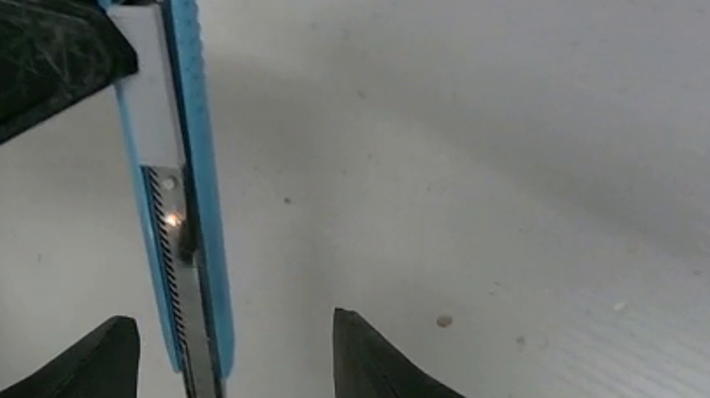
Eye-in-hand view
L/R of the knife at pixel (x=165, y=111) w.r.t. gripper	left
the knife at pixel (x=165, y=111) approach depth from the fingertips	2.3 cm
